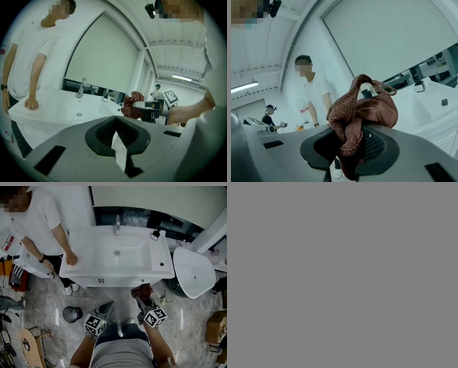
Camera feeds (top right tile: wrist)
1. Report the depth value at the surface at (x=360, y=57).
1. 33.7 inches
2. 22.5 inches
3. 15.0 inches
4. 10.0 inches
1
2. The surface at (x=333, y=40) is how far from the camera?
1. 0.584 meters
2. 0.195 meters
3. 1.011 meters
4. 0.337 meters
3
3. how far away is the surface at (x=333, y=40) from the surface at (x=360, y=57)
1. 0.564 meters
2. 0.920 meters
1
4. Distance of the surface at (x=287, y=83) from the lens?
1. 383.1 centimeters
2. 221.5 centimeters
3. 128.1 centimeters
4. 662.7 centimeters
2
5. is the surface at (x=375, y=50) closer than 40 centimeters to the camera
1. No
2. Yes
1
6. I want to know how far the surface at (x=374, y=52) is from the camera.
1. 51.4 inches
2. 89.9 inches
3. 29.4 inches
3
